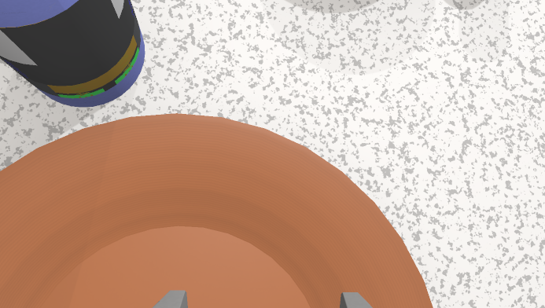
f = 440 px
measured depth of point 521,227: 225mm.
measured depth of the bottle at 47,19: 124mm.
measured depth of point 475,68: 237mm.
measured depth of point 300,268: 201mm.
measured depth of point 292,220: 199mm.
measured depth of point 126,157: 189mm.
